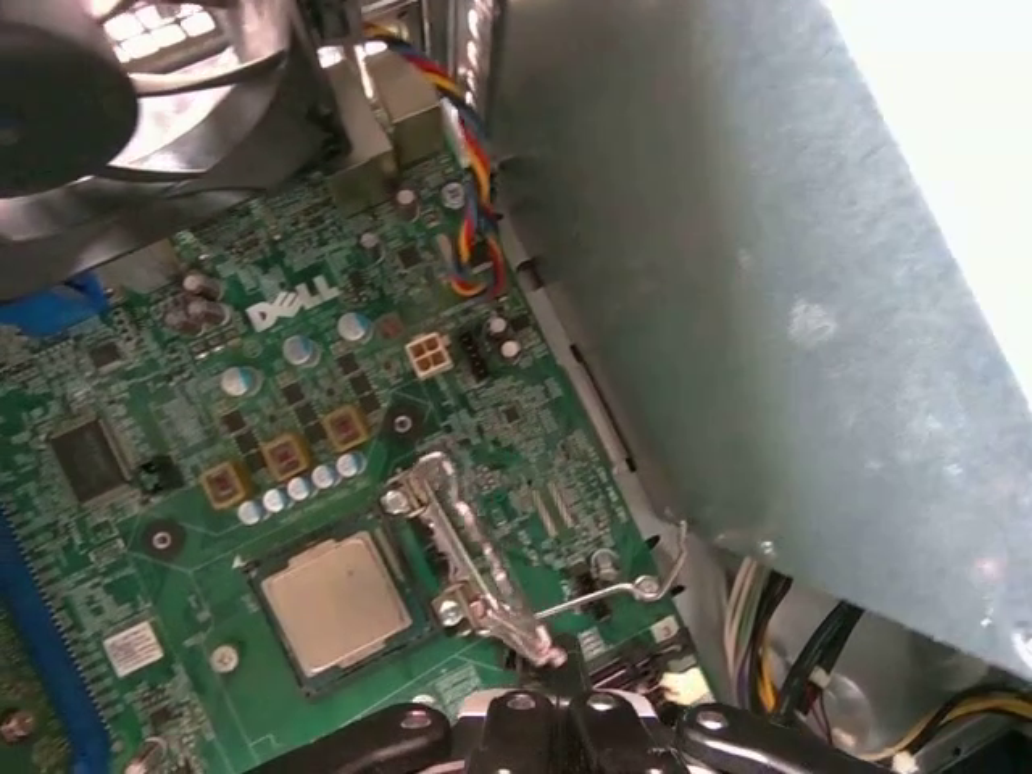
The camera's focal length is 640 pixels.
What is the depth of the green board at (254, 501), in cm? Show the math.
True size ≈ 16.0 cm
Opposite edges: (47, 596), (556, 364)
Size in the image = √((556 - 47)² + (596 - 364)²) = 559 px
Distance from the camera = focal length × true size / size in the image = 640 × 16.0 / 559 = 18.3 cm
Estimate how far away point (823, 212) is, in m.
0.069
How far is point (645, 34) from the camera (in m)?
0.086
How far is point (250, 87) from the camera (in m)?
0.122
